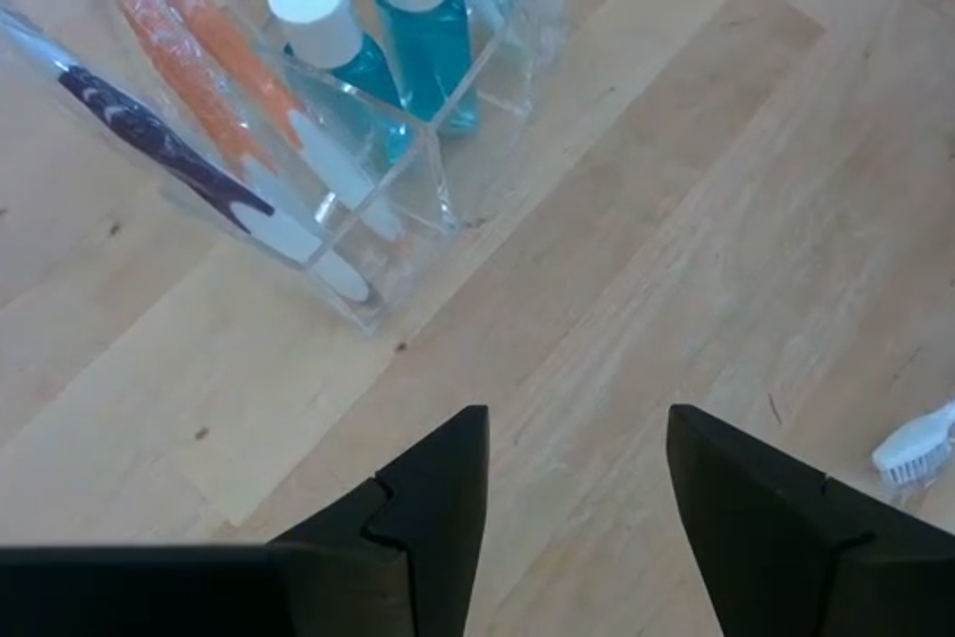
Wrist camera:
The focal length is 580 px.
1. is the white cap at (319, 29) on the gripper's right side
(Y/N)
N
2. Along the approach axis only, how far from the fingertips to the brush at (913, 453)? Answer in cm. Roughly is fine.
9
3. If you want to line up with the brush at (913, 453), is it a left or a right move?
right
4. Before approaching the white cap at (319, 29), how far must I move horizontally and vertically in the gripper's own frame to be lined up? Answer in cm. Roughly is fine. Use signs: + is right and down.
[-7, -8]
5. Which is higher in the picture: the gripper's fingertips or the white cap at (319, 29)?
the white cap at (319, 29)
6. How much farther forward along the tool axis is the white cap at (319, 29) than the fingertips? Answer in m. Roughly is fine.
0.09
